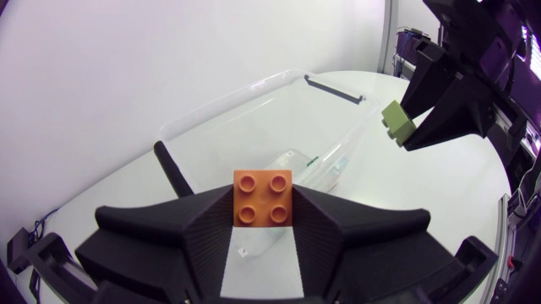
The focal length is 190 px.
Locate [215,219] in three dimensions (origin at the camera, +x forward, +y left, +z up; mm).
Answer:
(65, 18, -31)

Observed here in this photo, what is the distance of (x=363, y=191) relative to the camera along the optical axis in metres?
0.327

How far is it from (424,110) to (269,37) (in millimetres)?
545

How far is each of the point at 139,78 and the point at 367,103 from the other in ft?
1.568

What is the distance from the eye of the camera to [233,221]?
9.2cm

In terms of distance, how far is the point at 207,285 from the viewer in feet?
0.169

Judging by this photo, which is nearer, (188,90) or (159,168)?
(159,168)

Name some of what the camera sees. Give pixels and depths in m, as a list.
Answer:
- orange brick (262, 198): 0.096 m

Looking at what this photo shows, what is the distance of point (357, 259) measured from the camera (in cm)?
3.6

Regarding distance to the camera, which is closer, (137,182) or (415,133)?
(415,133)

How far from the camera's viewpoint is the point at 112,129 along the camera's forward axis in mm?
376

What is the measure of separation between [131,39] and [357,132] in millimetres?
470

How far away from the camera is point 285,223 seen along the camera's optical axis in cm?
9.2

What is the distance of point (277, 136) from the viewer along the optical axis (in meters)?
0.390

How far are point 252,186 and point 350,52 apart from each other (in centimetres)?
111.2

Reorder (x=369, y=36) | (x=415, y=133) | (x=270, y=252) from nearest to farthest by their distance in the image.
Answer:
1. (x=415, y=133)
2. (x=270, y=252)
3. (x=369, y=36)

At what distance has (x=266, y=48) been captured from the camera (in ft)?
1.920

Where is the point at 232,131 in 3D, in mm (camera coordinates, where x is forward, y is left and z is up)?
(309, 50, 10)
